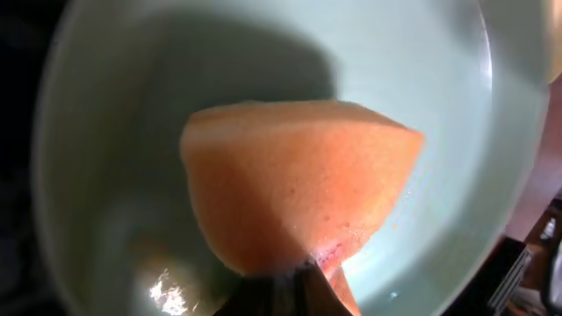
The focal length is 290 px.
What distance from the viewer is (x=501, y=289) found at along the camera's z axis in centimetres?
29.5

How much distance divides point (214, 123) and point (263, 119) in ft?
0.04

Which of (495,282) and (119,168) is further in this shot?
(495,282)

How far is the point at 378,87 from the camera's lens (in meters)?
0.11

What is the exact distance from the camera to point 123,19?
6.7cm

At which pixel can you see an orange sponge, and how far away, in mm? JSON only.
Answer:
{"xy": [299, 183], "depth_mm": 72}

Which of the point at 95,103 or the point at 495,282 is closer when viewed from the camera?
the point at 95,103

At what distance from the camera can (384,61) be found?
10.6cm

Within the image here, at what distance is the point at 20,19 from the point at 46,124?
0.073 feet

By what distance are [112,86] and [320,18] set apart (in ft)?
0.21

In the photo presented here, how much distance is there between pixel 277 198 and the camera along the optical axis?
71 millimetres

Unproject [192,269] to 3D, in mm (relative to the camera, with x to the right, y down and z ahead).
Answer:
(-30, 36, 93)

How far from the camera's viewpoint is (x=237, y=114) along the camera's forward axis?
7.2cm

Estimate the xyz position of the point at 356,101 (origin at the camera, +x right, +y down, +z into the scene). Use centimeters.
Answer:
(2.7, -2.1, 10.5)

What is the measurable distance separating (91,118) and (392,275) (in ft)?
0.48

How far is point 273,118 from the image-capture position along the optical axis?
69 mm

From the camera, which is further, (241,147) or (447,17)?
(447,17)

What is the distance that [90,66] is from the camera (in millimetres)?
68
